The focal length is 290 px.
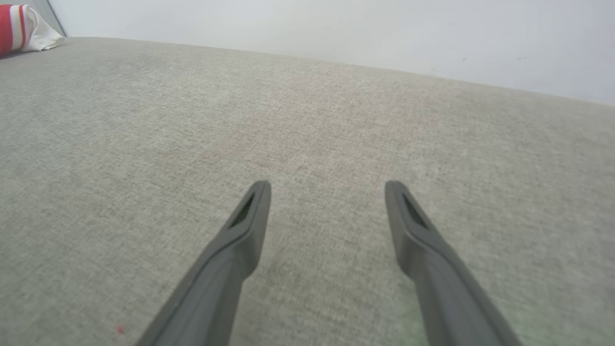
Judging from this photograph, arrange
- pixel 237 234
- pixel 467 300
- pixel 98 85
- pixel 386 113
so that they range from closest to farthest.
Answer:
pixel 467 300
pixel 237 234
pixel 386 113
pixel 98 85

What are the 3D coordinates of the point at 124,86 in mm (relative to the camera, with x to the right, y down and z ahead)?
(-150, -72, 242)

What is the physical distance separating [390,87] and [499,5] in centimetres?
24.9

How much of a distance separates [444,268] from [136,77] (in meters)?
0.285

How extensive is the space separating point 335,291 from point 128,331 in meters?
0.067

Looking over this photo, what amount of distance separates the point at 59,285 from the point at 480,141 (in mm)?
207

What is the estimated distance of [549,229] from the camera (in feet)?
0.364

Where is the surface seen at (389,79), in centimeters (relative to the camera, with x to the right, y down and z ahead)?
(7.3, -8.3, 25.2)

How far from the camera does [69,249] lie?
0.386 feet

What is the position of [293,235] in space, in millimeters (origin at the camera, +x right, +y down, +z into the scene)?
(-6, 25, 116)

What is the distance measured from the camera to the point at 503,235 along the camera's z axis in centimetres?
11.0

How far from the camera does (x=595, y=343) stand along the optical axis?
7.9cm

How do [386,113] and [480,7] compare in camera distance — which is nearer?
[386,113]

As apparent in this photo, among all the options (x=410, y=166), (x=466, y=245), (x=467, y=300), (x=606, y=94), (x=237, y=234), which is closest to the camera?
(x=467, y=300)

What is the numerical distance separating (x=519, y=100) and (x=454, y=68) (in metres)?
0.218

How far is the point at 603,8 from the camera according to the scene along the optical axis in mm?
298

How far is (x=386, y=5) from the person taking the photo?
399mm

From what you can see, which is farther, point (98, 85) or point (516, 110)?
point (98, 85)

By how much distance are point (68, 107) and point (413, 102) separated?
0.252 m

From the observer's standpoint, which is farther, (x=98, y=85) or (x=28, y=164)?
(x=98, y=85)

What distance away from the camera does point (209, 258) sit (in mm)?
77

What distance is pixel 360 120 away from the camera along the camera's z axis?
0.601ft

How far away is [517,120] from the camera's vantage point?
18.5 cm
